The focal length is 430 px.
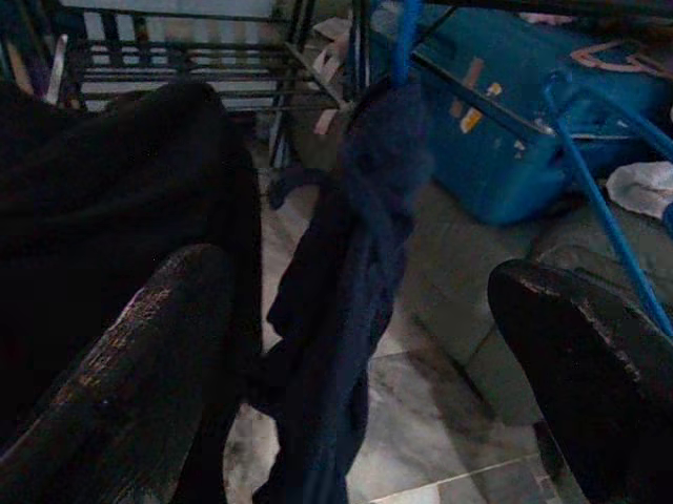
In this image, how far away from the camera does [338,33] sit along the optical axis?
0.969 metres

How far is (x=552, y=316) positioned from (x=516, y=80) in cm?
65.8

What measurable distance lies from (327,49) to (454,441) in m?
0.906

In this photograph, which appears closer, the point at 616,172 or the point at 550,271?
the point at 550,271

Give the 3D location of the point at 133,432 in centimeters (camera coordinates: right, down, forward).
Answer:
(-3.0, 2.6, 6.1)

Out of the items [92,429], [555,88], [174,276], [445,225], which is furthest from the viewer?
[445,225]

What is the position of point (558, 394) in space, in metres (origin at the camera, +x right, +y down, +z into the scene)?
(0.039, 0.026, 0.076)

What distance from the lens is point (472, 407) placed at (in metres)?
0.968

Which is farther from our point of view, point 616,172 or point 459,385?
point 459,385

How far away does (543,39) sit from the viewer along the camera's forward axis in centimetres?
65.1

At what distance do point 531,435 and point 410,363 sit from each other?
0.979ft

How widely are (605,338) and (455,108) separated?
74.3cm

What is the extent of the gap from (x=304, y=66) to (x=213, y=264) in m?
0.940

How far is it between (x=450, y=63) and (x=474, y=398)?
71.8 centimetres

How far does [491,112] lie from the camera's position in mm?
684

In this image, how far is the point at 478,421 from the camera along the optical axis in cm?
94.7

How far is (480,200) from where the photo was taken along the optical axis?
0.743 meters

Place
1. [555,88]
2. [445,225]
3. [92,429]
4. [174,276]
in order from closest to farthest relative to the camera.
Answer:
[92,429], [174,276], [555,88], [445,225]

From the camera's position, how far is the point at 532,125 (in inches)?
24.67

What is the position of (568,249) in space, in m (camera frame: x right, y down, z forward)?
(0.348, -0.001, 0.659)

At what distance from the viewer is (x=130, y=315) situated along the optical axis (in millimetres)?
69

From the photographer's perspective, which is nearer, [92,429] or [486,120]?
[92,429]

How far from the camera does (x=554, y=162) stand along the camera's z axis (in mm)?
651
